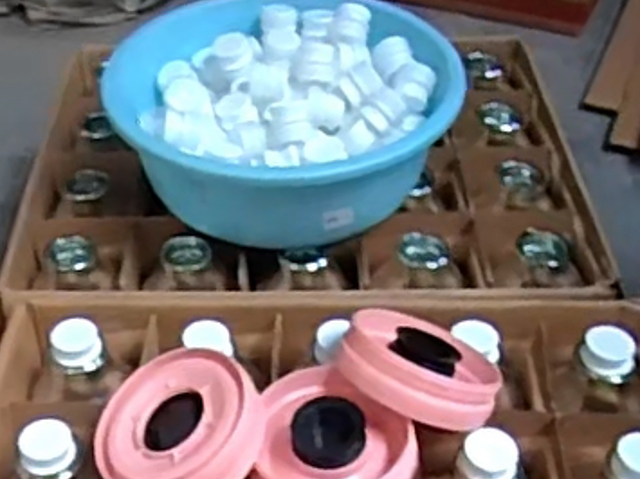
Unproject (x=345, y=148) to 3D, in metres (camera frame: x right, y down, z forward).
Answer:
(0.026, -0.094, 1.053)

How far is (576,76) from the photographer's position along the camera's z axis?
184.5 centimetres

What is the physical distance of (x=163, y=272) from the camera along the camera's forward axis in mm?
1079

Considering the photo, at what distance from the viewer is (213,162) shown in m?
0.991

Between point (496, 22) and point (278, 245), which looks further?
point (496, 22)

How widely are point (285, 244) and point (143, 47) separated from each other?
29.6 cm

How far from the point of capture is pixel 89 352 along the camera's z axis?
926 millimetres

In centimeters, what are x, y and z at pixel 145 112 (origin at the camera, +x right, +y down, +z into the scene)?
(-19.1, -13.9, 110.5)

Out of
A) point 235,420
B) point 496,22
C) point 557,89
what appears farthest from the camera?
point 496,22

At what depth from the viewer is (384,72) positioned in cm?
112.7

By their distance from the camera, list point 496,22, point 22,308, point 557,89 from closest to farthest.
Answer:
point 22,308
point 557,89
point 496,22

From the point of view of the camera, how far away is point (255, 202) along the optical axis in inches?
39.88

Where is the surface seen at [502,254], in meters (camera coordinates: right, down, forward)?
(0.189, 0.016, 1.077)

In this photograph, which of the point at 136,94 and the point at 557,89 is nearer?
the point at 136,94

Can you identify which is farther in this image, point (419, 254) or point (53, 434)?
point (419, 254)

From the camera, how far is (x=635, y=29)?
192.1cm

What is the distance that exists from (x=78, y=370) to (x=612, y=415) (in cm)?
48.7

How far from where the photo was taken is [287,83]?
111.2cm

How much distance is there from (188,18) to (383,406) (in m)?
0.574

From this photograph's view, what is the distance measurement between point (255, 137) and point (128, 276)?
0.643 ft

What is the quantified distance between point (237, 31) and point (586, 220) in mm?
447

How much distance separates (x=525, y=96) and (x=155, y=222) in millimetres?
538

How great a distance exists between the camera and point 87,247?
3.456ft
